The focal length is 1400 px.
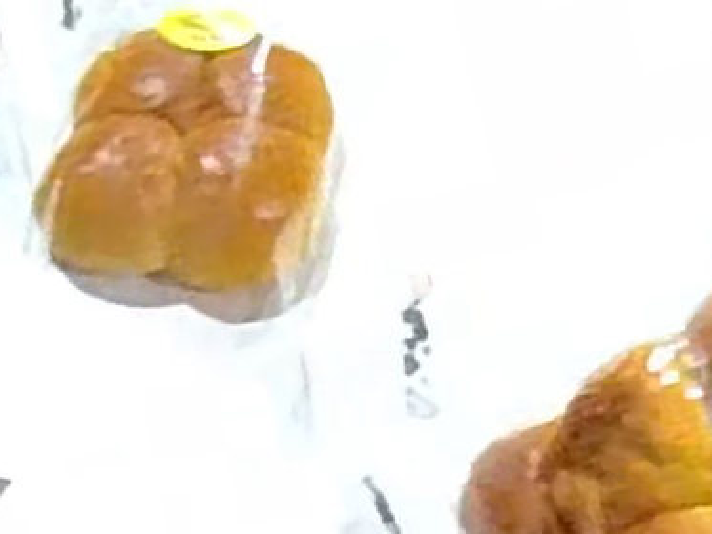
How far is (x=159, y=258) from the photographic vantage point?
0.52 m

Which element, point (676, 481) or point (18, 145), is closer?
point (676, 481)

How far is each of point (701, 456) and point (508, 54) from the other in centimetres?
25.2

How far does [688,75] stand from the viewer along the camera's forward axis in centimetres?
59.6

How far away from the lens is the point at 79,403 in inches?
20.13

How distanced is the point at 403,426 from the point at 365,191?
0.10m

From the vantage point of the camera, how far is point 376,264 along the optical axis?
1.770ft

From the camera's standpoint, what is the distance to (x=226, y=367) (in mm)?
520

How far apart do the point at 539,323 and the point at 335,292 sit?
7.7cm

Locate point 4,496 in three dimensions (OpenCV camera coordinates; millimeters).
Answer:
(-123, 81, 485)

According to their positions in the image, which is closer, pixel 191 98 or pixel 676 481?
pixel 676 481

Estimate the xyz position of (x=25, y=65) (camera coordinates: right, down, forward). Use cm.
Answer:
(-14.0, -8.6, 58.8)

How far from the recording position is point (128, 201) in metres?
0.52

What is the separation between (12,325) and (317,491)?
13.6 cm

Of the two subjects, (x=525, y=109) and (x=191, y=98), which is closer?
(x=191, y=98)

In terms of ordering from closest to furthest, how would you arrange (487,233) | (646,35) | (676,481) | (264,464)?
(676,481)
(264,464)
(487,233)
(646,35)

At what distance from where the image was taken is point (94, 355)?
0.52 m

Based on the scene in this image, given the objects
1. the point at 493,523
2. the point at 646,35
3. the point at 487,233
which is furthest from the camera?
the point at 646,35

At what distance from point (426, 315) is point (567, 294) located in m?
0.05

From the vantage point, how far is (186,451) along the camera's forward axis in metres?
0.50

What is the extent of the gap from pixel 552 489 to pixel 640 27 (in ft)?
0.82

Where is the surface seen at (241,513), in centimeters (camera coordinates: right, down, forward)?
(-4.0, 8.6, 48.3)

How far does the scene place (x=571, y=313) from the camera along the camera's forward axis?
527 millimetres
